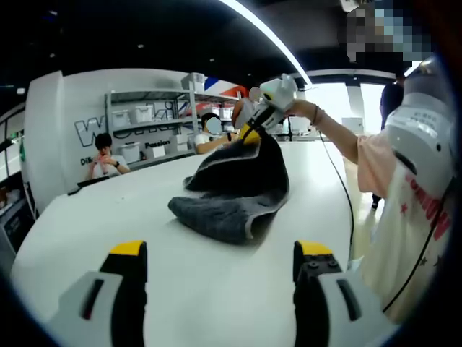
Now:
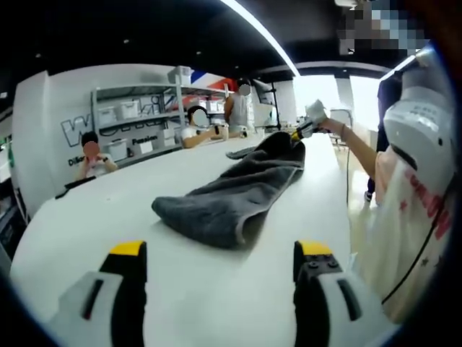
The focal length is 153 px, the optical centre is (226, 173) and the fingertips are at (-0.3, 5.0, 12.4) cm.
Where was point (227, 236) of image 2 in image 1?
[238, 232]
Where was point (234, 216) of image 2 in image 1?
[244, 215]
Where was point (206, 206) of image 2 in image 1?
[219, 206]
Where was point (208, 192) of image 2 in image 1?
[221, 194]
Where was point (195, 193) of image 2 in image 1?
[209, 195]
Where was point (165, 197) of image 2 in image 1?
[181, 198]
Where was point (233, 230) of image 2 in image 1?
[243, 227]
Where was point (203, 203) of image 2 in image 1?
[216, 203]
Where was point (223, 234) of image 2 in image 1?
[234, 231]
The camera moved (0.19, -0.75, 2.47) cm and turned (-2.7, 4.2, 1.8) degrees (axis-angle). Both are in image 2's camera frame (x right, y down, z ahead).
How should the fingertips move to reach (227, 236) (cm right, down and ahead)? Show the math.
Match in image 1: (238, 232)
Lens distortion: small
With the camera's turn undone = (238, 232) rotated by (2.7, -4.2, -1.8) degrees = (228, 223)
Disparity in y = 223 − 236 = -13 px
Pixels from centre = 223 − 173 = 50 px
Depth = (focal length × move down − pixels from centre × move ahead) ÷ disparity = (153 × (-0.75) − 50 × 2.47) ÷ (-13) = (-114.75 − 123.5) ÷ (-13) = -238.25 ÷ (-13) = 18.3 cm
Right of the camera ≈ 0.1 cm
Down from the camera ≈ 8.0 cm
Offset = (right, down, depth) − fingertips = (0.1, 8.0, 18.3) − (-0.3, 5.0, 12.4) = (0.4, 3.0, 5.9) cm
Would closing now pinch that exact spot? no
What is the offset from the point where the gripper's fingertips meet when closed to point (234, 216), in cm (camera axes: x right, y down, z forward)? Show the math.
Match in image 1: (244, 215)
Lens distortion: small
With the camera's turn undone = (244, 215) rotated by (2.7, -4.2, -1.8) degrees = (234, 207)
Disparity in y = 207 − 216 = -9 px, too small to triangulate
Estimated depth ≈ 19.8 cm
Right of the camera = (x − centre x) × depth ÷ focal length = (234 − 226) × 19.8 ÷ 153 = 1.0 cm
Down from the camera = (y − centre y) × depth ÷ focal length = (216 − 173) × 19.8 ÷ 153 = 5.6 cm
Offset = (right, down, depth) − fingertips = (1.0, 5.6, 19.8) − (-0.3, 5.0, 12.4) = (1.3, 0.6, 7.4) cm
Would closing now pinch that exact spot? no
